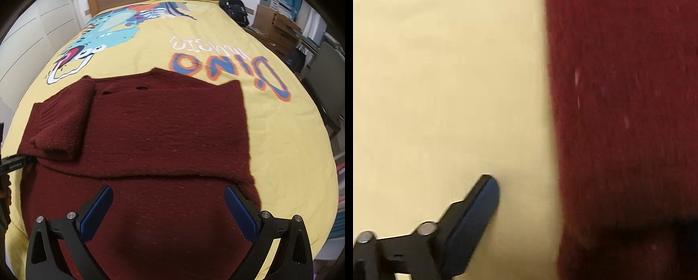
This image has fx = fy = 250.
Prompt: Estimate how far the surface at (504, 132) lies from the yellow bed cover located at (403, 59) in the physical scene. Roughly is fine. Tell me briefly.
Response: Best guess: 4 inches.

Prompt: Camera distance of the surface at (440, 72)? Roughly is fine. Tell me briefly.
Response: Depth: 6 inches.

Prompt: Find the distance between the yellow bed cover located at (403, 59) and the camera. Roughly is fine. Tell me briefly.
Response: Roughly 7 inches.

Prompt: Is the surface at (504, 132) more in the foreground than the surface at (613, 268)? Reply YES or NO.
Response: NO

